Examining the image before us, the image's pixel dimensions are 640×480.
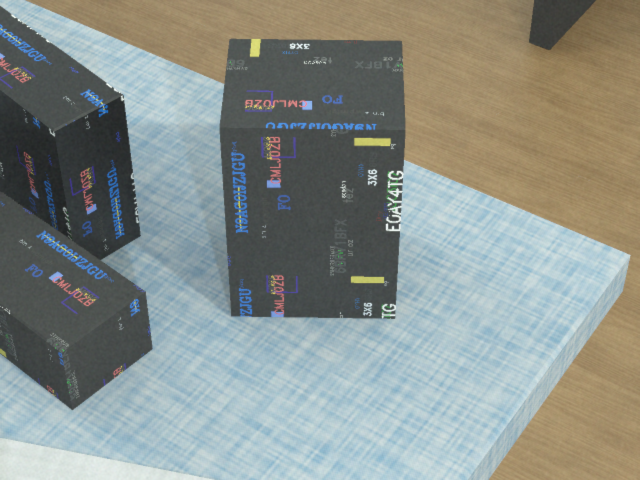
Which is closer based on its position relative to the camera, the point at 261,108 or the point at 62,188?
the point at 261,108

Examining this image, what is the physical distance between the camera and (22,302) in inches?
23.13

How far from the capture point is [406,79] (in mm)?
1961

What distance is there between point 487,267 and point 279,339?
108mm

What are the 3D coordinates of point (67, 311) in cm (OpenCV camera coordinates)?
(-10.7, 3.0, 58.4)

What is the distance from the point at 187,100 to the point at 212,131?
0.031 m

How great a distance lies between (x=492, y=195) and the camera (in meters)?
1.782

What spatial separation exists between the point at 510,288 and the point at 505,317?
0.75 inches

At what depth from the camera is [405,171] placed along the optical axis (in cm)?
70.8

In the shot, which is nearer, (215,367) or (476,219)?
(215,367)

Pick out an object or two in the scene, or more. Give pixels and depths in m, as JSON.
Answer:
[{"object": "box", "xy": [313, 176], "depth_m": 0.574}]

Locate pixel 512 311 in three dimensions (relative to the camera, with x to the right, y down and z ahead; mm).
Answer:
(89, 33, 637)

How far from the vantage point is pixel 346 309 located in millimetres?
629

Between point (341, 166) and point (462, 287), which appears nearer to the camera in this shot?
point (341, 166)

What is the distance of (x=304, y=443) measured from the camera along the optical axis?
1.908 feet

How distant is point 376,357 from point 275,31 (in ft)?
4.846

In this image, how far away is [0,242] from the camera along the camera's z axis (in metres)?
0.614

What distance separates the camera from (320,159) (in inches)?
22.34
